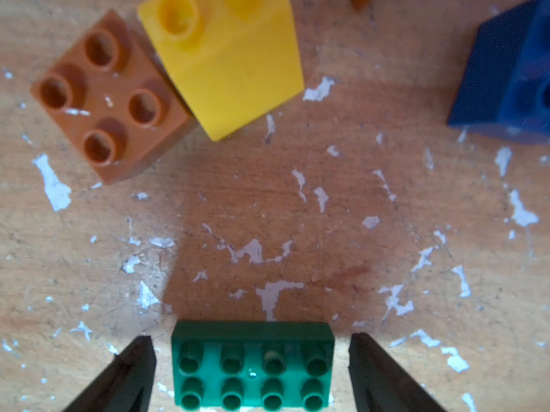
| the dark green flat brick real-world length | 60mm. |
